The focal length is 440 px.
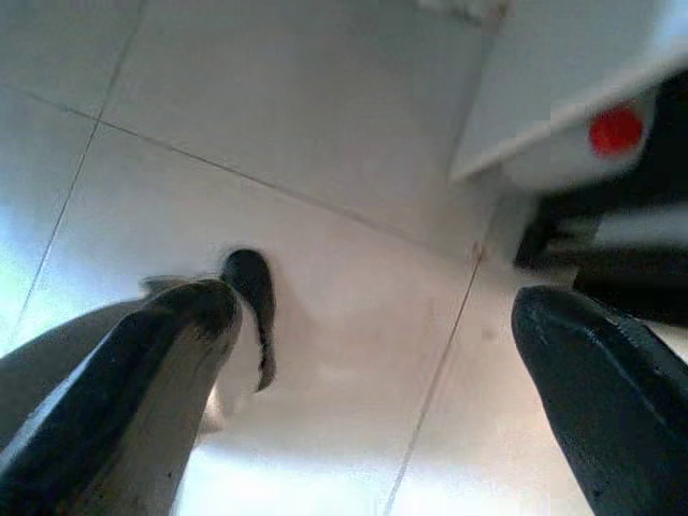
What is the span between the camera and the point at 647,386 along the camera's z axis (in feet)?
0.204

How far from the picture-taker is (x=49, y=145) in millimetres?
619

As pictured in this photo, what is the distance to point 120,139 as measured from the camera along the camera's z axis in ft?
2.042

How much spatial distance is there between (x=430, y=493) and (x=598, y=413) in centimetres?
66.4

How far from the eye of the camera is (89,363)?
0.065 meters

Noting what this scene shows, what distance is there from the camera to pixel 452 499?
0.643 m

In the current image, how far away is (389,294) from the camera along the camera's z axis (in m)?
0.647

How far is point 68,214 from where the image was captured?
2.039ft

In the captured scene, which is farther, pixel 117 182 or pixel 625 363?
pixel 117 182

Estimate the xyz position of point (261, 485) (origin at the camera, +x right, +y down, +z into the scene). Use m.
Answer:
(-0.121, 0.338, 0.631)

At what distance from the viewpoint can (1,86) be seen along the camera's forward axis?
61.6 centimetres

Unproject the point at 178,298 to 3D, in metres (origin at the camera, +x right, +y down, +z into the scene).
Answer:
(-0.032, 0.009, 0.083)

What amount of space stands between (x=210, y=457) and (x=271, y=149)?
0.452 metres

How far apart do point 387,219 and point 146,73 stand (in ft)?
1.334

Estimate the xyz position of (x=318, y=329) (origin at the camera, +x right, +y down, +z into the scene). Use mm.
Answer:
(-38, 110, 629)

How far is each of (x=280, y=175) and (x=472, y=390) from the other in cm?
42.0

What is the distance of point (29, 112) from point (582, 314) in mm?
761

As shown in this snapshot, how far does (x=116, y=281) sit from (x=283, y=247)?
0.244 meters

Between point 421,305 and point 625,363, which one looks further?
point 421,305

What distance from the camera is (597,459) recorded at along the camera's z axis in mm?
73
